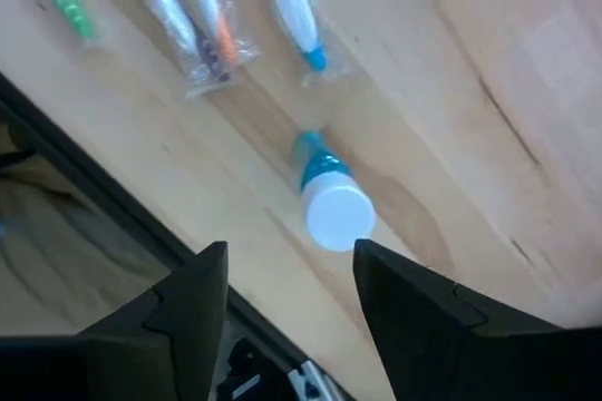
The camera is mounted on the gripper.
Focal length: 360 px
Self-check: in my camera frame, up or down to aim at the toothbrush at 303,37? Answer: up
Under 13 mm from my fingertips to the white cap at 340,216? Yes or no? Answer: no
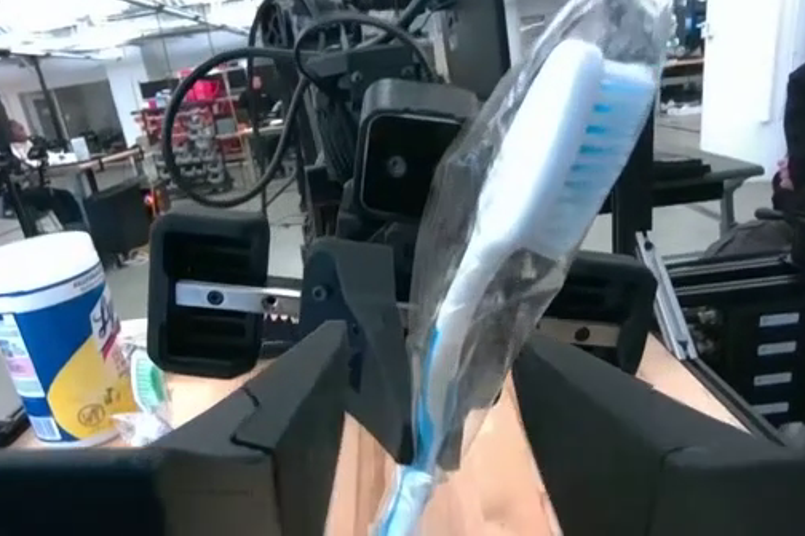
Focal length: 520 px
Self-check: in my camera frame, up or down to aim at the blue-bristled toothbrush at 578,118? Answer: up
